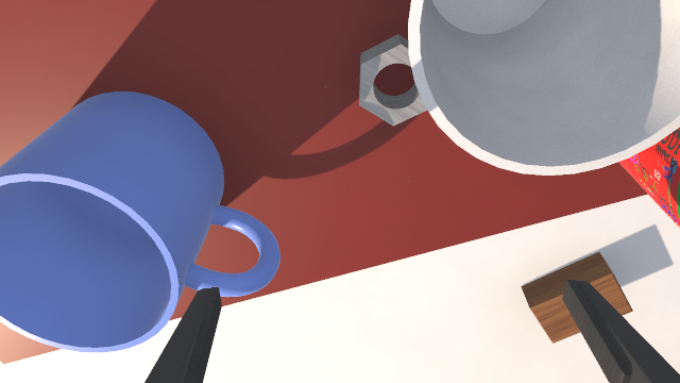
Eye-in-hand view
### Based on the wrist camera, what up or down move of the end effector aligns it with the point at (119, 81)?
Up: 0.020 m.

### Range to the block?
0.292 m.

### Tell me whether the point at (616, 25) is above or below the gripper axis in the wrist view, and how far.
Up: 0.060 m.

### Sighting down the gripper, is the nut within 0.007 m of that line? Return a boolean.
False

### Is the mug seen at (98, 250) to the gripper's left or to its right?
Left.

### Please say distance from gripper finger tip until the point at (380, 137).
0.123 m.

